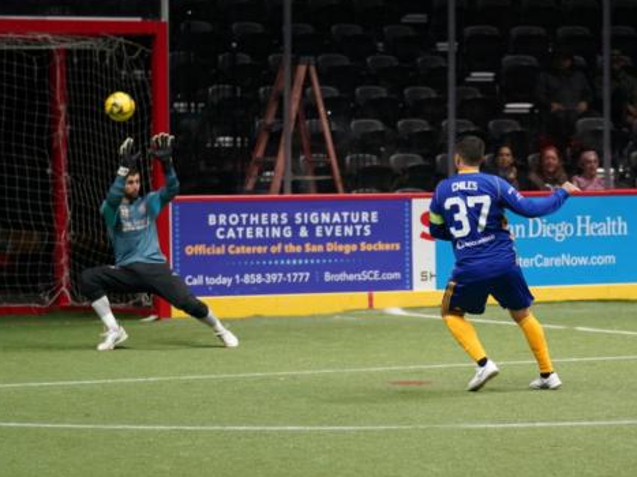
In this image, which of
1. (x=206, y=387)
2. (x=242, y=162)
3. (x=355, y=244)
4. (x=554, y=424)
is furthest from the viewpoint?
(x=242, y=162)

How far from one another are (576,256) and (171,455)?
10369 millimetres

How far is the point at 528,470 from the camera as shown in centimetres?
805

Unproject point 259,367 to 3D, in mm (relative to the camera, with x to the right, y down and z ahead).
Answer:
(-441, 969, 12801)

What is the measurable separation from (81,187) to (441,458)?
1016cm

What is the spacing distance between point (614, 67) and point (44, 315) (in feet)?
29.2

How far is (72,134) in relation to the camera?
18.1m

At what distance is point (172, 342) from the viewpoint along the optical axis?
14771 mm

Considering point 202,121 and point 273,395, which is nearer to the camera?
point 273,395

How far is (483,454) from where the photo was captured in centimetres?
857

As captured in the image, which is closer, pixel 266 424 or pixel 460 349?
pixel 266 424

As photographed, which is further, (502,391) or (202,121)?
(202,121)

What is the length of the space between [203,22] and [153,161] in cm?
470

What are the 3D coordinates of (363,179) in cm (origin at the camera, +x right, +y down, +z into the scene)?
(56, -74, 2121)

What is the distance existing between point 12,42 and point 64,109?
3.52 ft

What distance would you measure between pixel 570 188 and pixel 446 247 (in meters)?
6.95

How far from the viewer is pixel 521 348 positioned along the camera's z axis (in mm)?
13958

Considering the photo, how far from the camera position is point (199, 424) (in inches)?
382

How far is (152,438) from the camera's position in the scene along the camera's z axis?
920cm

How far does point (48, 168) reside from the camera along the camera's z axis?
1834cm

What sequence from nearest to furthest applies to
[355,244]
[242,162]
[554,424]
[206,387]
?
[554,424], [206,387], [355,244], [242,162]

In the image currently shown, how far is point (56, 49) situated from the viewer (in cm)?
1767

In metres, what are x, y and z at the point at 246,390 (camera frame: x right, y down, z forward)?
(-0.48, 1.01, 11.34)
